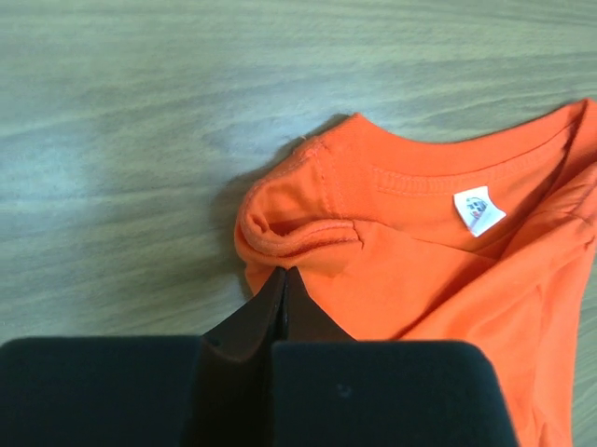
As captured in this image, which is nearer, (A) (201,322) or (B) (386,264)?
(A) (201,322)

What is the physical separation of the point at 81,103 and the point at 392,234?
14.7 centimetres

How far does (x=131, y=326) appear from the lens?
0.486 feet

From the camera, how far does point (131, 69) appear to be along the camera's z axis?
0.129 metres

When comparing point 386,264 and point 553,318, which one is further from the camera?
point 553,318

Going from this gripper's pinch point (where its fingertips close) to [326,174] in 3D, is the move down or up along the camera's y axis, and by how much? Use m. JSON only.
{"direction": "up", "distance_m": 0.041}

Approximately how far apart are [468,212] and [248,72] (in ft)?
0.480

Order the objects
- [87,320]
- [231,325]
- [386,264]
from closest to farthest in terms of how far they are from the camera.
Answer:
[231,325] → [87,320] → [386,264]

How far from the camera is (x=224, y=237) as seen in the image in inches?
6.16

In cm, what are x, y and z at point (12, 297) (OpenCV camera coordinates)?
(-10.3, 2.5, 12.9)

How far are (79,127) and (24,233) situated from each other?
0.137 ft

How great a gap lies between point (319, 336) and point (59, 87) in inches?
4.70

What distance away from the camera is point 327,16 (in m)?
0.155

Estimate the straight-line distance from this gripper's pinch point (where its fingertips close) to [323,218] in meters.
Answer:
0.035

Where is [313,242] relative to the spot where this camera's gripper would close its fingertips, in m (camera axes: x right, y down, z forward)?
(0.012, -0.010, 0.017)

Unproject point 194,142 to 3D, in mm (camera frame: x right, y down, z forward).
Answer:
(-42, -34, 143)

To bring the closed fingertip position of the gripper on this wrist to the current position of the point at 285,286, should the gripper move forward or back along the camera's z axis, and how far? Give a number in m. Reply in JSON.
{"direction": "back", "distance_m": 0.030}

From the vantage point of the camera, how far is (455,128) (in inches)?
7.76

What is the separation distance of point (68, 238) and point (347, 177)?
11.8 centimetres

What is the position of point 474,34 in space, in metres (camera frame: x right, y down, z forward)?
(0.091, -0.102, 0.190)

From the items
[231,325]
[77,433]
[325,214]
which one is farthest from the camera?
[325,214]

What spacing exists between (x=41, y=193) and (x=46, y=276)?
1.19 inches

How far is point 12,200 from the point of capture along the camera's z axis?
0.403 ft

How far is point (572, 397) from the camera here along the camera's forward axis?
315 mm

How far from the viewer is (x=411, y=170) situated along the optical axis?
0.190m

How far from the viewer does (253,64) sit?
146 millimetres

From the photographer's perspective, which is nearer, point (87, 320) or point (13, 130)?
point (13, 130)
